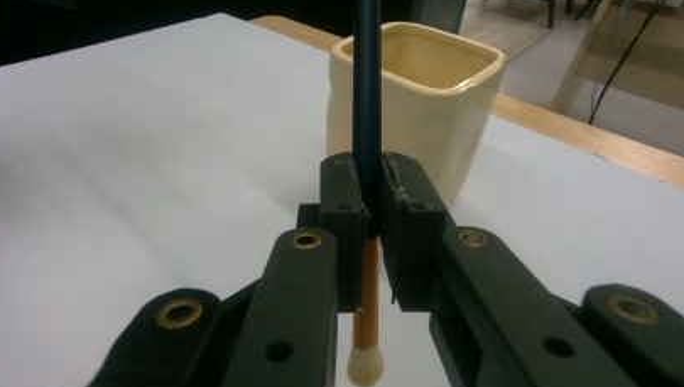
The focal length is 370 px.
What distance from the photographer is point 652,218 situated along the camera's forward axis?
11.02 inches

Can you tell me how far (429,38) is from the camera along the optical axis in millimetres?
242

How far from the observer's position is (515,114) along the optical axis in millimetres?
432

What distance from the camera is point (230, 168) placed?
0.987 feet

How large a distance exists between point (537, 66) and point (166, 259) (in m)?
2.564

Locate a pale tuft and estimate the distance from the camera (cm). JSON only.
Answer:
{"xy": [365, 369], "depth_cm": 10.0}

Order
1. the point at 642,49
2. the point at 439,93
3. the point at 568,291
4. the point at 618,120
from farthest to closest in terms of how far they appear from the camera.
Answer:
the point at 618,120 > the point at 642,49 > the point at 568,291 > the point at 439,93

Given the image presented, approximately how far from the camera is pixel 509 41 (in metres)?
2.571

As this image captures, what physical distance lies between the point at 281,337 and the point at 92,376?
0.184 metres

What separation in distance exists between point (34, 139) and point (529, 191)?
0.426 metres

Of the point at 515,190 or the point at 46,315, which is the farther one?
the point at 515,190

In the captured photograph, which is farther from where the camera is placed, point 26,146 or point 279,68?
point 279,68

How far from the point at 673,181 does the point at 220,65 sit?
495 mm

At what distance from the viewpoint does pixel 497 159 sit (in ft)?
1.077

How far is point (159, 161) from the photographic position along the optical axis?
0.995 ft

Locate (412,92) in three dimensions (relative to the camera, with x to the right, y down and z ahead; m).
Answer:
(0.034, -0.049, 0.179)

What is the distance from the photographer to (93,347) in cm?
18.8

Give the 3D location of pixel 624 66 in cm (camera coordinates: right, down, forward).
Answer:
(95.2, -42.8, 123.7)
